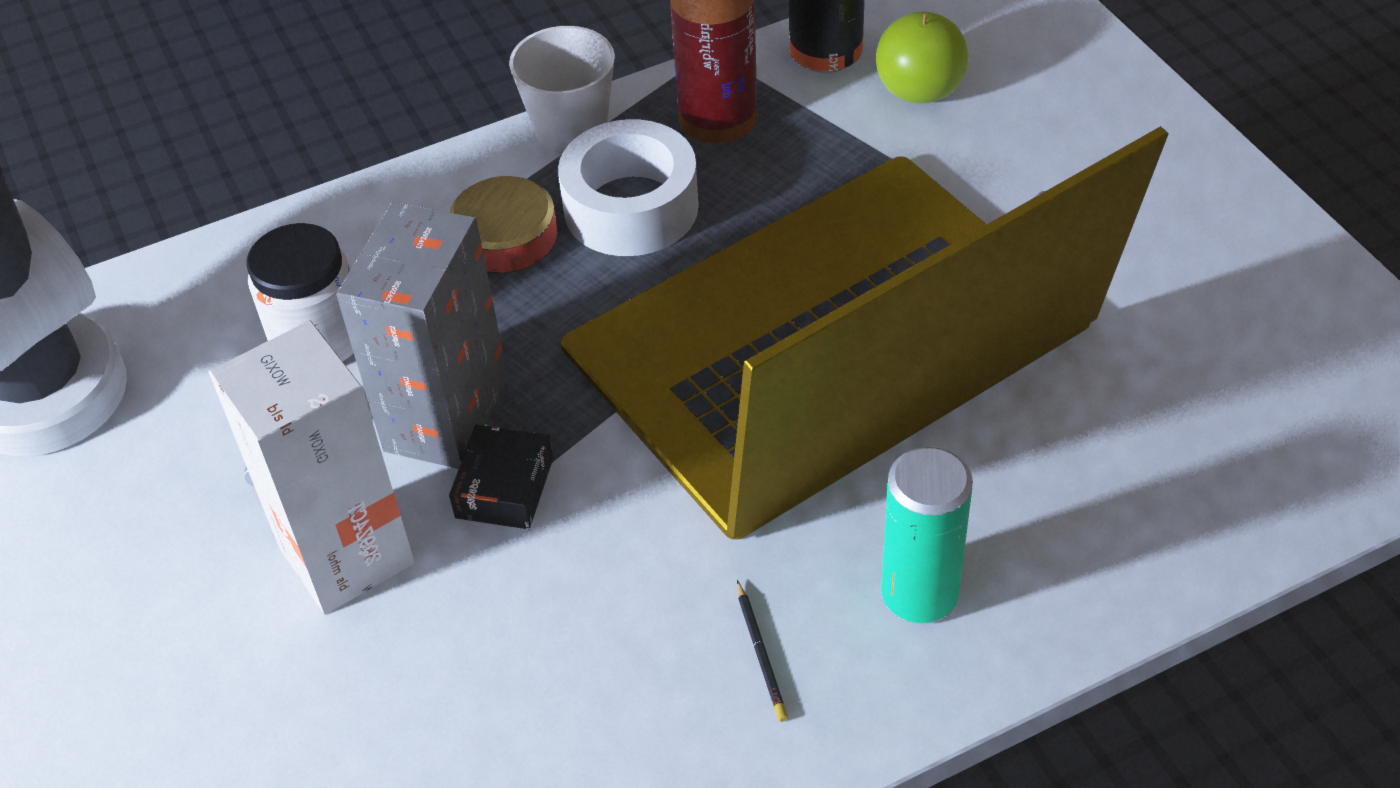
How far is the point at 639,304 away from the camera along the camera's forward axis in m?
1.366

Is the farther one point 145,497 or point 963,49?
point 963,49

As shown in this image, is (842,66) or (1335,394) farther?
(842,66)

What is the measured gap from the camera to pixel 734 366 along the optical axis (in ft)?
4.327

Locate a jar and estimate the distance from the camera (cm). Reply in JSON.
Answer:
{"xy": [299, 282], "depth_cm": 128.1}

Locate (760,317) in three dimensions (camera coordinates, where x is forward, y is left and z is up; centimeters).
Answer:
(135.1, -4.7, 5.9)

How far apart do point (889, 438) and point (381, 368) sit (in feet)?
1.200

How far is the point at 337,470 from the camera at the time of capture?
3.669ft

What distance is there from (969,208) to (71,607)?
0.760 metres

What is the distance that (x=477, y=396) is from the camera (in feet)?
4.202

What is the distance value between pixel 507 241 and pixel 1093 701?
0.574 metres

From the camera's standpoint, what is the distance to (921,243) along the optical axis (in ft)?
4.576

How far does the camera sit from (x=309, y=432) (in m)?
1.080

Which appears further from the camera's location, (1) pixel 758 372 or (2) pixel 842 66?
(2) pixel 842 66

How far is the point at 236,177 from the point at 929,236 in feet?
4.555

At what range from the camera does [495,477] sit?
48.81 inches

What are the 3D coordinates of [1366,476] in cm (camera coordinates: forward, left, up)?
(124.4, -47.6, -5.9)

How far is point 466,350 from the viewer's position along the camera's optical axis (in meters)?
1.240
